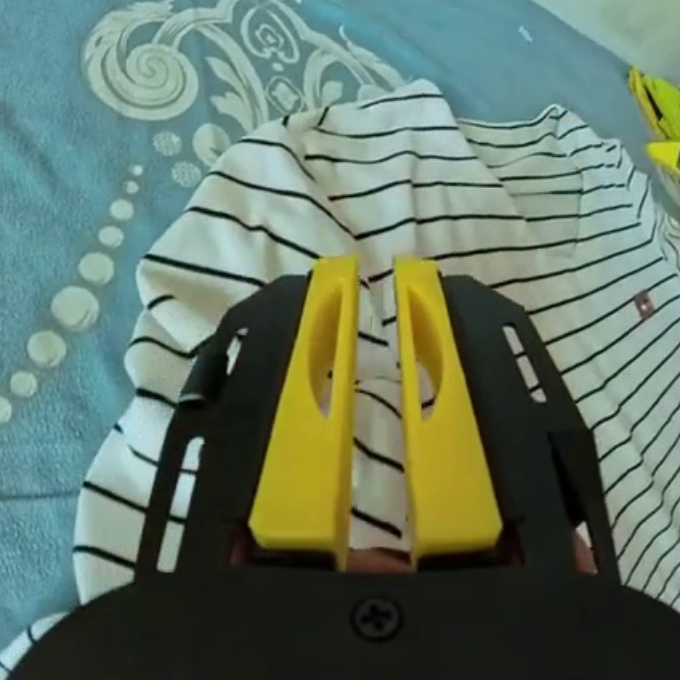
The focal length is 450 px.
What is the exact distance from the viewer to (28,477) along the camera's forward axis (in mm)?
228

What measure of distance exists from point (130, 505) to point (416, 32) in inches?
24.53

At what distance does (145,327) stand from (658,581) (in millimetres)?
640

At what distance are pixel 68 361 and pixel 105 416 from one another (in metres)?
0.04

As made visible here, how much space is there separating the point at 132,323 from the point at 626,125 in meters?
1.07

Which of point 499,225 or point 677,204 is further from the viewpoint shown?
point 677,204

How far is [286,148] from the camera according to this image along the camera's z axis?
326 mm

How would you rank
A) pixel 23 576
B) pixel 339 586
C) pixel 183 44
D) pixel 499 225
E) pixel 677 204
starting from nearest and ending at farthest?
pixel 339 586, pixel 23 576, pixel 183 44, pixel 499 225, pixel 677 204

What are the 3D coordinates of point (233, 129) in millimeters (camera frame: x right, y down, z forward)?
(-94, -177, 355)

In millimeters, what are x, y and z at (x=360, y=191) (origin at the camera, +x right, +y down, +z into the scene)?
(17, -127, 377)

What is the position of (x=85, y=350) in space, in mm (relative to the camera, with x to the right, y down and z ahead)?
(-160, 10, 263)

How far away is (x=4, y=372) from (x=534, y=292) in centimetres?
48.8

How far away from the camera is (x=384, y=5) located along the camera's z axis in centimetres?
50.6

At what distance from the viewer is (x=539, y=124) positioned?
0.59 meters

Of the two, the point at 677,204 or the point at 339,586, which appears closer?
the point at 339,586

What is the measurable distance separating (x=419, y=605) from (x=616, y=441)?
21.21 inches

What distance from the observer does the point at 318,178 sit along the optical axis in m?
0.35

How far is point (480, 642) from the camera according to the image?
0.162 feet

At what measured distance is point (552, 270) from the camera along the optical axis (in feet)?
1.65

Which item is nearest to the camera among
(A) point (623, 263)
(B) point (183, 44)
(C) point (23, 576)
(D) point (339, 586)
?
(D) point (339, 586)

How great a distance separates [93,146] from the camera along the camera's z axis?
0.963 feet

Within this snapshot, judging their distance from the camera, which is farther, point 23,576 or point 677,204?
point 677,204

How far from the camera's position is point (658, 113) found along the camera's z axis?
3.215 feet
